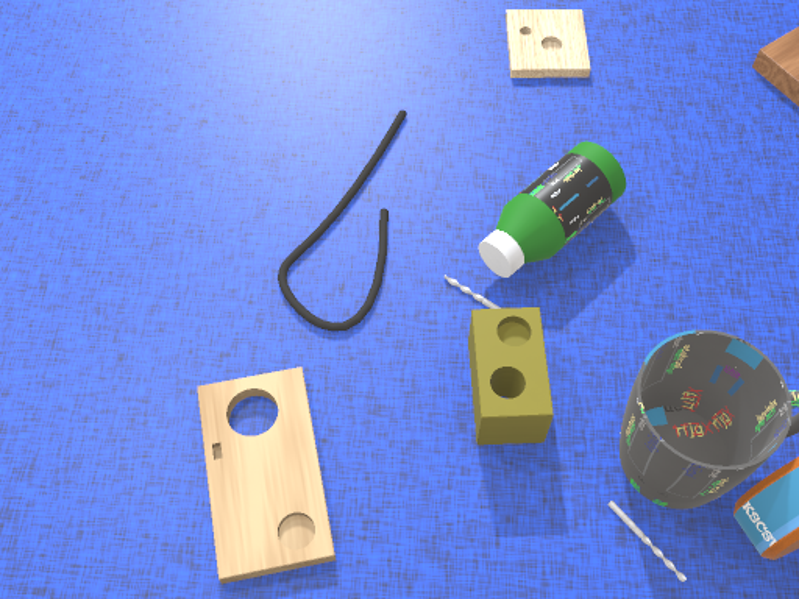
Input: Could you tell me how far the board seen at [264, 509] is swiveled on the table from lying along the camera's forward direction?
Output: about 11°
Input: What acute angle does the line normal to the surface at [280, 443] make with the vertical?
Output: about 0°
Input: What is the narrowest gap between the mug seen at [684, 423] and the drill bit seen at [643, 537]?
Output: about 16 mm
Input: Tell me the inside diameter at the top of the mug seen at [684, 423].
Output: about 79 mm
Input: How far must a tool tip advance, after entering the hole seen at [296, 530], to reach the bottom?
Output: about 5 mm
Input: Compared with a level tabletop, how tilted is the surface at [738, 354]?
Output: about 89°
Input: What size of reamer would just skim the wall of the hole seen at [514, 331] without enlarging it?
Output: about 21 mm
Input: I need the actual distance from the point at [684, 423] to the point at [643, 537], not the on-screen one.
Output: about 80 mm
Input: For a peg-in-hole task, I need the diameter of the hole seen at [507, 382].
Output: about 21 mm
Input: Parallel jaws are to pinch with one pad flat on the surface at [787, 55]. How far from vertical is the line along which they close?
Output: about 0°
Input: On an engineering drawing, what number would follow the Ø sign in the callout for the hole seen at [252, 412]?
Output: about 32 mm
